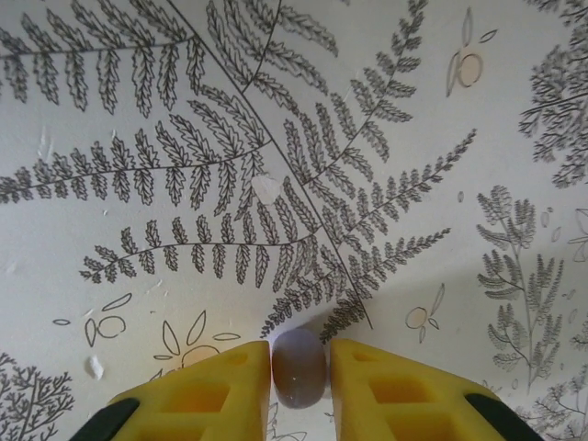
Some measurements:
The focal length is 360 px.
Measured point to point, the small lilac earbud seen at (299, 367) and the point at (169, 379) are 3.4 cm apart.
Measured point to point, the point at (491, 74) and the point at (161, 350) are 10.8 cm apart.
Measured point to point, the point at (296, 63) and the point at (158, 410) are 7.0 cm apart.
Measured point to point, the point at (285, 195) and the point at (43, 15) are 5.4 cm apart.
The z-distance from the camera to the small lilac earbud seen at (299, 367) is 9.1 cm.
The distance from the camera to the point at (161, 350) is 8.8 cm.
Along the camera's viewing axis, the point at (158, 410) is 6.0 cm out.
